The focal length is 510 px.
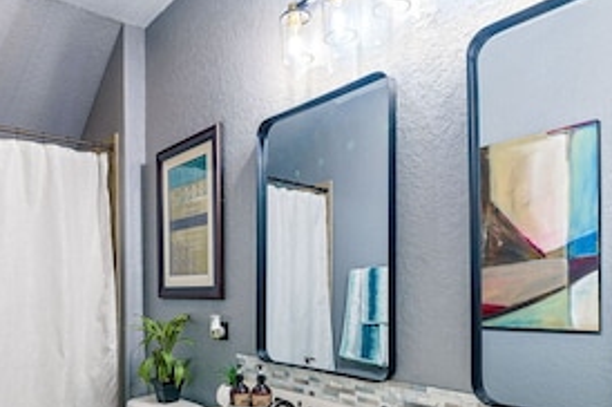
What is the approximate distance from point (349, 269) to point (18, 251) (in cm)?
160

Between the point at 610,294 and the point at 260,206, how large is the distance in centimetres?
110

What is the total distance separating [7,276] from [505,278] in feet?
6.69

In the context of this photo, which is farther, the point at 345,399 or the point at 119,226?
the point at 119,226

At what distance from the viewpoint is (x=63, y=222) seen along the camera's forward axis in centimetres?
234

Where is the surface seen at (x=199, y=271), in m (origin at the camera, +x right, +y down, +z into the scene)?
(-0.47, 0.31, 2.10)

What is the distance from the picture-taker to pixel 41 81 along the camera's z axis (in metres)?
2.69

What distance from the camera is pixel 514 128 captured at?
1.23 metres

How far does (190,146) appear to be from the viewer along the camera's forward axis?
7.25 ft

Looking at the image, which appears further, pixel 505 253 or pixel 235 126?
pixel 235 126

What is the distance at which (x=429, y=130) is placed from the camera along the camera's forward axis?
140 cm

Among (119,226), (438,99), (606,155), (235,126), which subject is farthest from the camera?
(119,226)

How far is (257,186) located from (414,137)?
2.08 ft

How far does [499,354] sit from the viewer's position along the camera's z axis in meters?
1.18

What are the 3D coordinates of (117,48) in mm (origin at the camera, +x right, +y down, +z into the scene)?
(-988, -755, 2654)

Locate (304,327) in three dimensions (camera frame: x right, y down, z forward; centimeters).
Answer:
(-2, 42, 163)

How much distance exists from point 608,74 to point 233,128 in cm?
124

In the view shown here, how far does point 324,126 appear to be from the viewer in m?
1.67

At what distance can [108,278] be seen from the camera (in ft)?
7.98

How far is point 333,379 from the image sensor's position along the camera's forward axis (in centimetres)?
152

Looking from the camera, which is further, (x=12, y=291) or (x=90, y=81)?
(x=90, y=81)

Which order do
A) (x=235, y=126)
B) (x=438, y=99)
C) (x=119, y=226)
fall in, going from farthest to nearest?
(x=119, y=226) > (x=235, y=126) > (x=438, y=99)

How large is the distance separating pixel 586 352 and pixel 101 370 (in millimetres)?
2082
